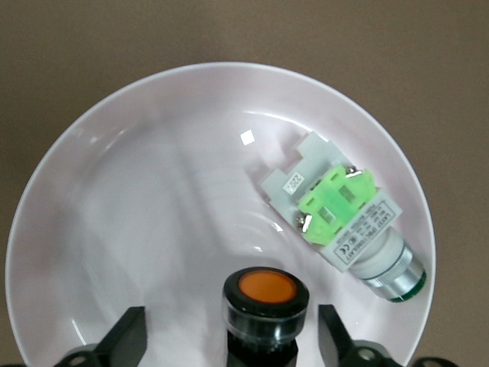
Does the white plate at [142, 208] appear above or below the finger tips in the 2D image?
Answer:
Above.
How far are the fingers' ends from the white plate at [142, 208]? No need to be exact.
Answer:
~7 centimetres.
